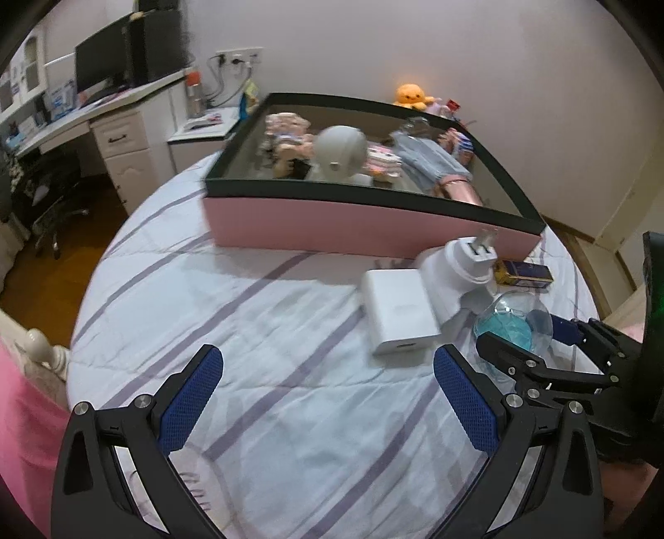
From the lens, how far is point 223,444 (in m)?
0.104

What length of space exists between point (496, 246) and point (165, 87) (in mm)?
1315

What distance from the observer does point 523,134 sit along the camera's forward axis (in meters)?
1.099

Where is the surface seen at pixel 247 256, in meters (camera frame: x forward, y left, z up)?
(0.182, 0.057, 0.012)

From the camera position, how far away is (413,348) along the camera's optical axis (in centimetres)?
14.9

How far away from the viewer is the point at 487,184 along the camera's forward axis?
0.250 m

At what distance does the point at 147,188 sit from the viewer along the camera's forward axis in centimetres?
93.9

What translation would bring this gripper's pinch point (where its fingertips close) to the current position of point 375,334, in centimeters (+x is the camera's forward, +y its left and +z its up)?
(1.7, -3.0, -0.2)

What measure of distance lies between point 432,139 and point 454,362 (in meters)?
0.352

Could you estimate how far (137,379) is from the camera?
114 mm

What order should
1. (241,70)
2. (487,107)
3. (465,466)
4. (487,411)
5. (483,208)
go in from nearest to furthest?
(487,411) < (465,466) < (483,208) < (241,70) < (487,107)

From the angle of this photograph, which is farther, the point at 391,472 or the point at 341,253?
the point at 341,253

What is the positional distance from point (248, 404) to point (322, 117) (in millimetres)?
346

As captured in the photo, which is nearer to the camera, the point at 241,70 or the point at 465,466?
the point at 465,466

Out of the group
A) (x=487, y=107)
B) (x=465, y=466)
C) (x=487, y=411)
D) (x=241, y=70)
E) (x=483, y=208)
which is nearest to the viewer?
(x=487, y=411)

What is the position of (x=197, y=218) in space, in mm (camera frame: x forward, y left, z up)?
(201, 112, 48)

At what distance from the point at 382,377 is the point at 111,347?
0.587ft

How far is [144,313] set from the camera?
141 millimetres

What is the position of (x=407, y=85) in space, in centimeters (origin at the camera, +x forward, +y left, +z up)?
(94.6, -39.3, 90.5)

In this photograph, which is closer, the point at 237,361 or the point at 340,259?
the point at 237,361

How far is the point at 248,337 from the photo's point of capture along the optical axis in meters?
0.144

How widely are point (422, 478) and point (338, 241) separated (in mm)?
166

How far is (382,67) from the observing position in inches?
37.76

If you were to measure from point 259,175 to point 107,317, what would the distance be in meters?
0.194

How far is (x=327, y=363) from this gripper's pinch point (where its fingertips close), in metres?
0.021

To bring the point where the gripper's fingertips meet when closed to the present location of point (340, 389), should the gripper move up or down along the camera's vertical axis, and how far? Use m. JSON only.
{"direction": "down", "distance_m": 0.030}

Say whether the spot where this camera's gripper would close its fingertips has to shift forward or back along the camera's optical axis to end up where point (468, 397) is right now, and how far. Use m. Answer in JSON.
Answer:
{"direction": "back", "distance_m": 0.058}
